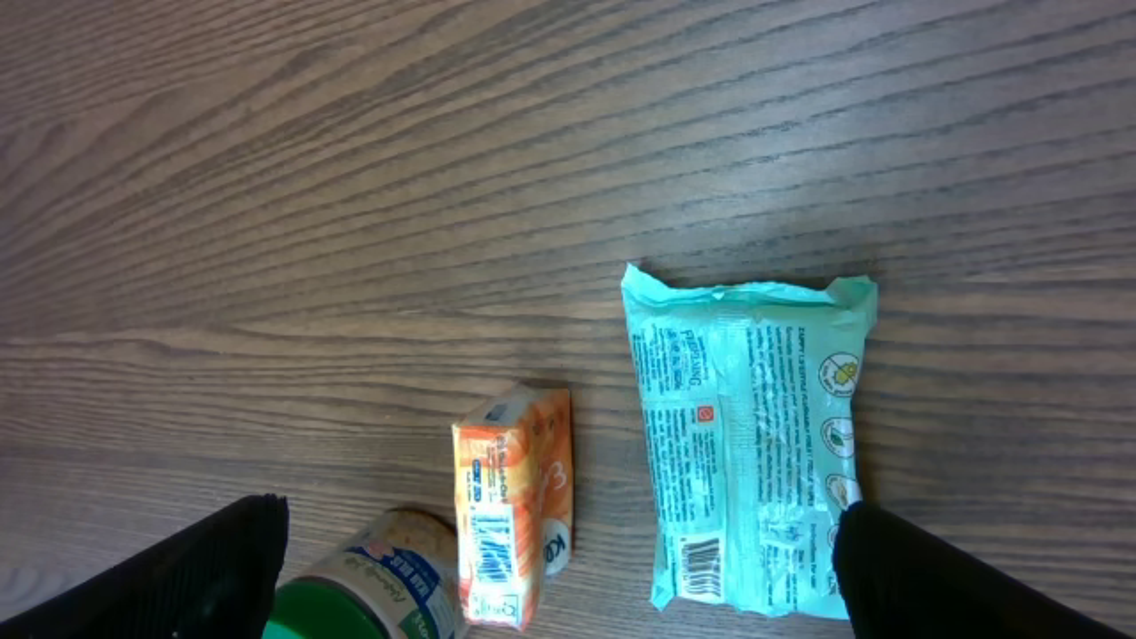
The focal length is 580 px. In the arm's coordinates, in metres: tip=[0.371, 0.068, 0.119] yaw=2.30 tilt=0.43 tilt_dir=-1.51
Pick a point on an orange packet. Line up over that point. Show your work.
Orange packet: at (515, 433)
Where the gripper would land: (669, 376)
Gap right in the image ≈ -0.044 m
Gap up in the image ≈ -0.018 m
Image right, in the arm's axes = (cos(yaw), sin(yaw)) = (cos(2.30), sin(2.30)) = (-0.666, 0.746)
Image up, in the arm's axes = (-sin(yaw), cos(yaw)) = (-0.746, -0.666)
Move = gap right × image right + gap up × image up = -0.044 × (-0.666, 0.746) + (-0.018) × (-0.746, -0.666) = (0.043, -0.021) m
Goal = tip + move = (0.371, 0.068) + (0.043, -0.021) = (0.414, 0.047) m
Length of the move = √(0.043² + (-0.021)²) = 0.048 m
Lined up before the move (within 0.02 m)? 0.048 ≥ 0.02, so no
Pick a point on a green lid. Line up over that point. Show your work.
Green lid: at (322, 611)
Where the gripper would land: (669, 376)
Gap right in the image ≈ -0.109 m
Gap up in the image ≈ -0.085 m
Image right, in the arm's axes = (cos(yaw), sin(yaw)) = (cos(2.30), sin(2.30)) = (-0.666, 0.746)
Image up, in the arm's axes = (-sin(yaw), cos(yaw)) = (-0.746, -0.666)
Move = gap right × image right + gap up × image up = -0.109 × (-0.666, 0.746) + (-0.085) × (-0.746, -0.666) = (0.136, -0.025) m
Goal = tip + move = (0.371, 0.068) + (0.136, -0.025) = (0.507, 0.043) m
Length of the move = √(0.136² + (-0.025)²) = 0.138 m
Lined up before the move (within 0.02 m)? 0.138 ≥ 0.02, so no
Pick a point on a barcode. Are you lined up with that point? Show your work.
Barcode: at (700, 552)
Where the gripper would land: (669, 376)
Gap right in the image ≈ 0.013 m
Gap up in the image ≈ -0.062 m
Image right, in the arm's axes = (cos(yaw), sin(yaw)) = (cos(2.30), sin(2.30)) = (-0.666, 0.746)
Image up, in the arm's axes = (-sin(yaw), cos(yaw)) = (-0.746, -0.666)
Move = gap right × image right + gap up × image up = 0.013 × (-0.666, 0.746) + (-0.062) × (-0.746, -0.666) = (0.038, 0.051) m
Goal = tip + move = (0.371, 0.068) + (0.038, 0.051) = (0.409, 0.119) m
Length of the move = √(0.038² + 0.051²) = 0.064 m
Lined up (within 0.02 m)? 0.064 ≥ 0.02, so no
